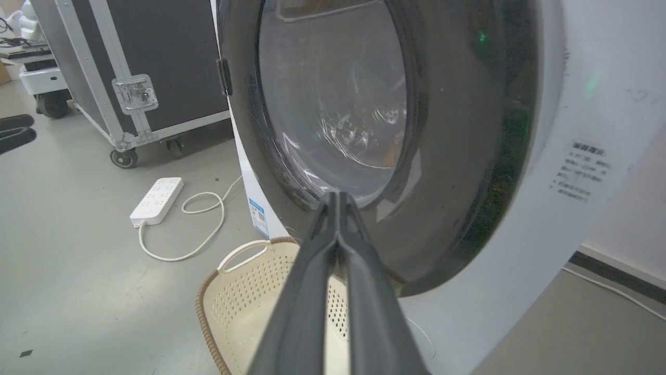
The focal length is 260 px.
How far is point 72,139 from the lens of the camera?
1.39 m

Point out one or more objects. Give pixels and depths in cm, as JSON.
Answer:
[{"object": "door", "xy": [458, 157], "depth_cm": 22.4}, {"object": "black wheeled flight case", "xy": [135, 63], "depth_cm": 86.0}]

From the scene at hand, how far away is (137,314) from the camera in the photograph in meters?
0.57

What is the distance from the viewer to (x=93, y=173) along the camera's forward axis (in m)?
1.07

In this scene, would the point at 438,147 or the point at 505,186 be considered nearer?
the point at 505,186

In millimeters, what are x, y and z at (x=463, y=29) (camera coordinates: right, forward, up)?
(98, 186, 117)

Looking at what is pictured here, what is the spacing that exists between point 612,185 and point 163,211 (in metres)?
1.02

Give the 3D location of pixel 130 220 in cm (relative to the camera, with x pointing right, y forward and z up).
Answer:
(-66.6, 82.7, -11.3)

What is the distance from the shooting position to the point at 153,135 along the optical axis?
100.4cm

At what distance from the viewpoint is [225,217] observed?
0.84 m

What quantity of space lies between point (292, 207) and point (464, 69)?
345 millimetres

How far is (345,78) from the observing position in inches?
14.16

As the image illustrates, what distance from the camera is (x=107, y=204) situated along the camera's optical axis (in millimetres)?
894

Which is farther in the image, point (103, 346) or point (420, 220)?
point (103, 346)

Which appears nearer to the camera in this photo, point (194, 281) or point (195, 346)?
point (195, 346)

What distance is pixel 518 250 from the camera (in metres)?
0.26

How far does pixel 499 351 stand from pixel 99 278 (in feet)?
3.19

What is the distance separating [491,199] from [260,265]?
1.577 ft
